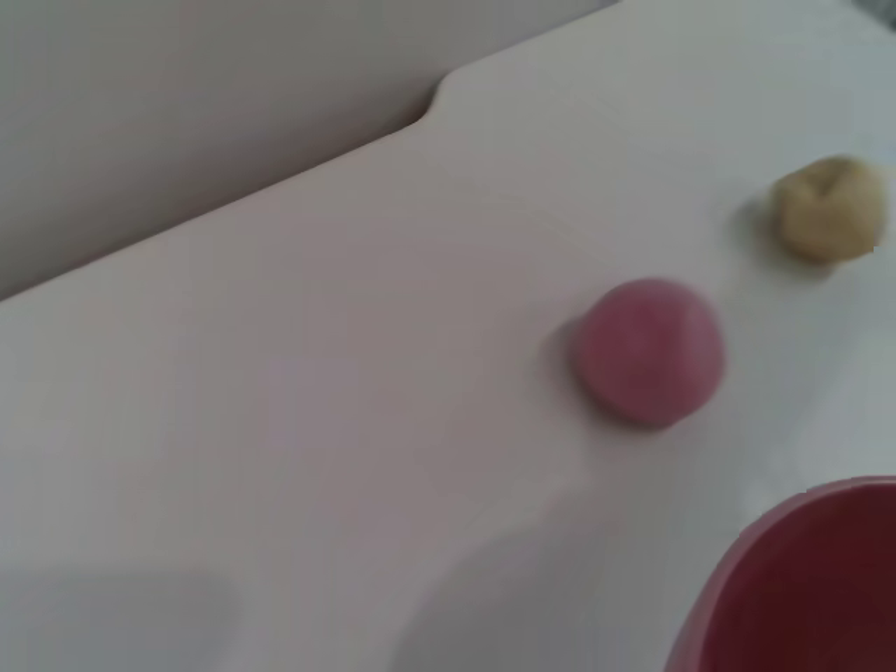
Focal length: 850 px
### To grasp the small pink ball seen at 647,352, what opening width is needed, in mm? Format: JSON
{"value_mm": 63}

